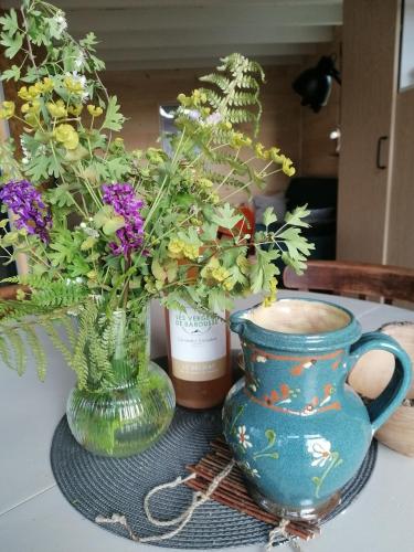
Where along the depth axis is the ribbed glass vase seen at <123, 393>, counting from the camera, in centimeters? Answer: 73.8 cm
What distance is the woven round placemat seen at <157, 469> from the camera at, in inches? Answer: 29.4 in
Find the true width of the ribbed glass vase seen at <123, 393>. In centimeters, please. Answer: 11.6 cm
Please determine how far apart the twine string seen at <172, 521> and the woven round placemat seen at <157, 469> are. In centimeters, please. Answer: 8.7 cm
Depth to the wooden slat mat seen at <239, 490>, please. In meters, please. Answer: 0.706 m
